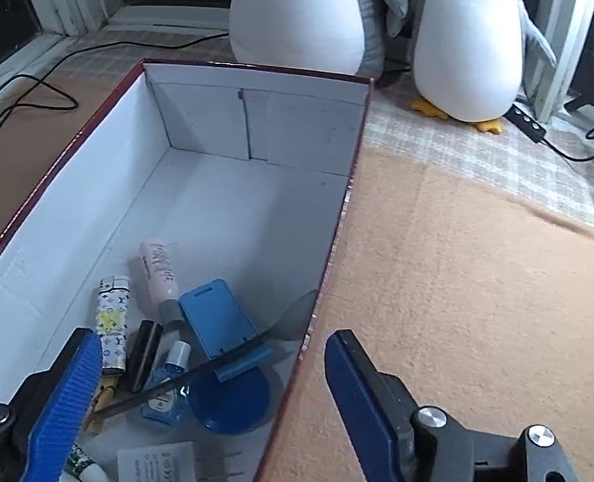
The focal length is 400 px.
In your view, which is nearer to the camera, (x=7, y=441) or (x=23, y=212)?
(x=7, y=441)

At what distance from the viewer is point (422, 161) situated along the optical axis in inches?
14.53

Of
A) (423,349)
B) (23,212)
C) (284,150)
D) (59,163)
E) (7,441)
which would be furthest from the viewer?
(284,150)

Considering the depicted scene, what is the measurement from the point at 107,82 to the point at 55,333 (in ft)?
1.171

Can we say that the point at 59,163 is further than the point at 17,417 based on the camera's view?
Yes

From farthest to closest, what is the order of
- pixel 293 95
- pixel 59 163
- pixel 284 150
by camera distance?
pixel 284 150 > pixel 293 95 > pixel 59 163

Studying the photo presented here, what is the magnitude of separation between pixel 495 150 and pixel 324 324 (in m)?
0.270

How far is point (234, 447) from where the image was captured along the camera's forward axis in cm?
22.5

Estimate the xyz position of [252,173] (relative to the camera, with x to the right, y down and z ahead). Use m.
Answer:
(-0.040, -0.060, 0.356)

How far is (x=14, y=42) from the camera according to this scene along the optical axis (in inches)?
19.45

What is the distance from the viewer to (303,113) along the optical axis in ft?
1.014

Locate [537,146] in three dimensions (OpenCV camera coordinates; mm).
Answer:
(282, -102, 393)

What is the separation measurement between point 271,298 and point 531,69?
1.362ft

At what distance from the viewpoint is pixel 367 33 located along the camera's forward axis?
0.371m

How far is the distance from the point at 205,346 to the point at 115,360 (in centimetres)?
6.0

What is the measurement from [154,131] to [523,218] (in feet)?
1.146

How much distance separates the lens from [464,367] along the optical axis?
0.257 meters

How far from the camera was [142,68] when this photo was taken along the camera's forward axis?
0.970 ft

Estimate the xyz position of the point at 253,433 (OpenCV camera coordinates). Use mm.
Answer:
(-23, 121, 231)

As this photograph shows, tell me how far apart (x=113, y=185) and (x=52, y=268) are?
0.290 ft

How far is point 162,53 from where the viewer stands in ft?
1.644

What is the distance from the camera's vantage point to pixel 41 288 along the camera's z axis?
24.0 centimetres

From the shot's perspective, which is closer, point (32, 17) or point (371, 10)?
point (371, 10)
